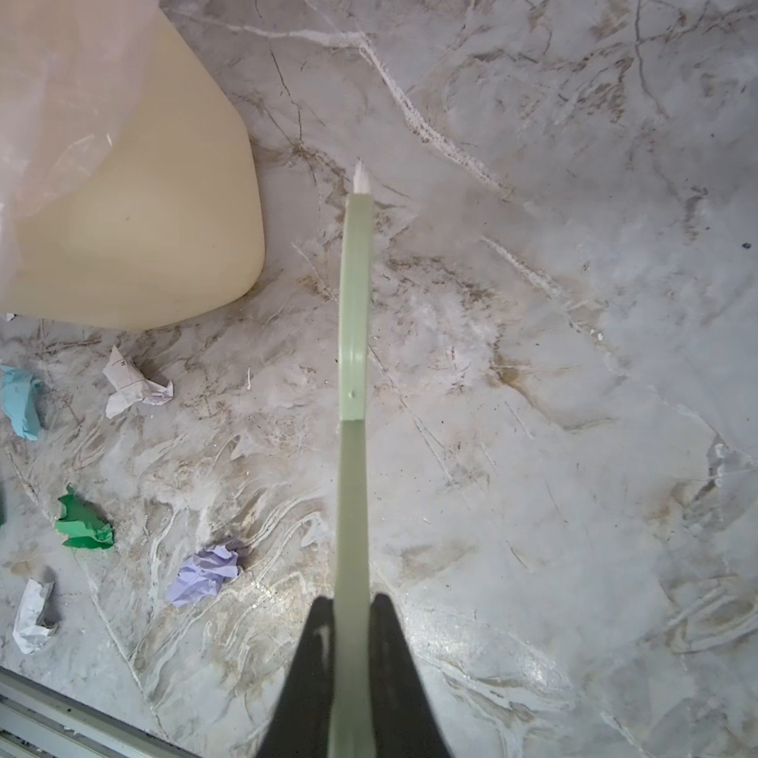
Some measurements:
Width-wise, the lilac scrap comes in at 0.043 meters.
The straight-line distance between the lilac scrap at 211,566 and the pale green brush at 354,664 is 0.314 meters.
The depth at the lilac scrap is 0.352 meters.
